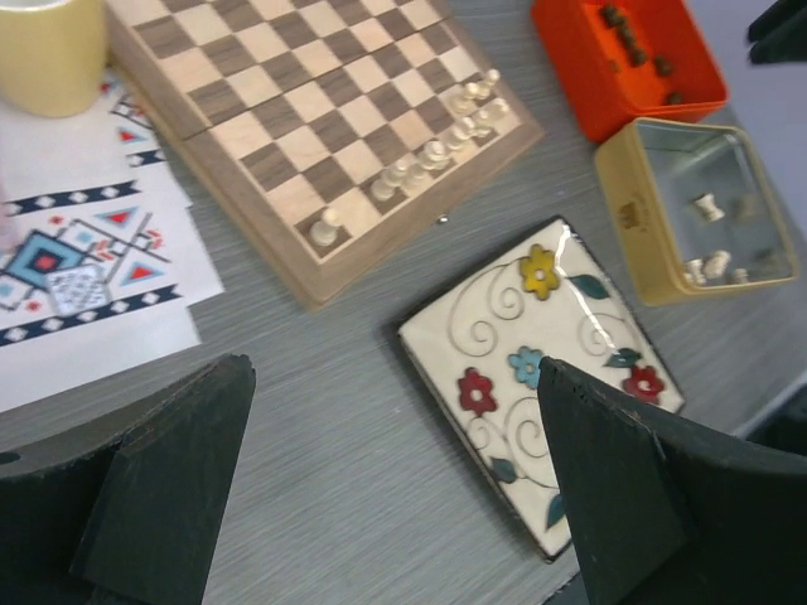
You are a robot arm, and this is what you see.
Do we move right or left to line up with the floral plate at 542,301? Tell me briefly.
Easy: right.
how far do the fingers have to go forward to get to the board at 286,101
Tell me briefly.
Close to 271 mm.
Looking at the image, how far left or right of the fingertips is the board at 286,101? Tell me briefly.
That's 82 mm to the left.
